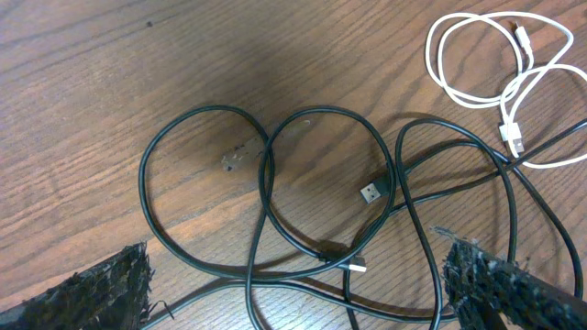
the spot at (x=235, y=230) camera range: 23 cm.
the USB plug at (x=369, y=193) ↔ the spot at (x=235, y=230) distance: 11 cm.
sensor-to-spot at (x=304, y=214) distance: 24 cm.
the USB plug at (x=369, y=193) depth value: 24 cm.
lens-to-spot at (x=409, y=226) distance: 24 cm.
sensor-to-spot at (x=127, y=176) distance: 24 cm.
